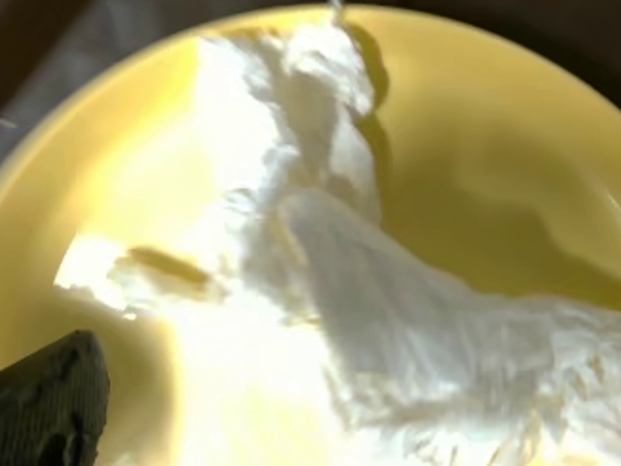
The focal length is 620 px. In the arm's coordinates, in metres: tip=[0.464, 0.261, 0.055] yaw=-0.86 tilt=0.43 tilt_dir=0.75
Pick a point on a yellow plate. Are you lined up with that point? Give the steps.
Yellow plate: at (542, 202)
Going straight down, the gripper lands at: (377, 321)
Error right in the image ~ 0.039 m
Error up in the image ~ 0.026 m
Image right, in the arm's axes = (cos(yaw), sin(yaw)) = (cos(-0.86), sin(-0.86)) = (0.652, -0.758)
Image up, in the arm's axes = (-sin(yaw), cos(yaw)) = (0.758, 0.652)
Move = error right * image right + error up * image up = 0.039 * (0.652, -0.758) + 0.026 * (0.758, 0.652) = (0.045, -0.013) m
New position = tip + move = (0.464, 0.261) + (0.045, -0.013) = (0.509, 0.248) m
Length of the move = sqrt(0.045**2 + (-0.013)**2) = 0.047 m
Lined up (within 0.02 m)? 0.047 >= 0.02, so no
